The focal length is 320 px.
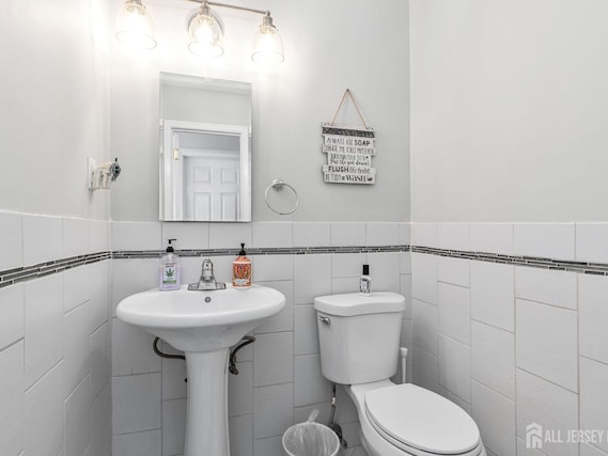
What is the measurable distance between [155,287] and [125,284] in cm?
12

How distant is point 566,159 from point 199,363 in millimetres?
1388

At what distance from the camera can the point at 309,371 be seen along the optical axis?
1.54 m

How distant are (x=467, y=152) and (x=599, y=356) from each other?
0.85m

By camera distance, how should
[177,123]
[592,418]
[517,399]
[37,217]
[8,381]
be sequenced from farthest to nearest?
1. [177,123]
2. [517,399]
3. [592,418]
4. [37,217]
5. [8,381]

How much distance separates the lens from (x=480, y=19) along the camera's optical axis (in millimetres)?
1327

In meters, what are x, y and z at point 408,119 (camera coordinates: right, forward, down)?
(0.57, 1.74, -0.60)

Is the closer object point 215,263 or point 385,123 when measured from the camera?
point 215,263

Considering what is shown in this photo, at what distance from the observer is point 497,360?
123 centimetres

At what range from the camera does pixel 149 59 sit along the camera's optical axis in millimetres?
1355

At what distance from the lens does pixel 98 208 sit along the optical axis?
119cm

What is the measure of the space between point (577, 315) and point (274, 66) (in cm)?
152

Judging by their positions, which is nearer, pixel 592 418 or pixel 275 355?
pixel 592 418

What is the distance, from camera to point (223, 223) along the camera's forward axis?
4.70ft

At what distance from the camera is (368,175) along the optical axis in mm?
1648

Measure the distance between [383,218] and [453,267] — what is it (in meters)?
0.42

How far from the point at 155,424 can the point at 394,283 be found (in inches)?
50.9

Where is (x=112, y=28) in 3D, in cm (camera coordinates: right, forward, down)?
(-81, 132, -84)

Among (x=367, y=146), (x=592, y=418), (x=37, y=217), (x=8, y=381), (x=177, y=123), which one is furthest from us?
(x=367, y=146)

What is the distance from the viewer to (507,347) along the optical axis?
1.19 meters

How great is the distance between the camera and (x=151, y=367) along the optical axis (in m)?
1.34

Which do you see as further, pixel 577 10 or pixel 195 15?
pixel 195 15

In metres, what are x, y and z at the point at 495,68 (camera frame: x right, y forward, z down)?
(0.75, 1.26, -0.63)
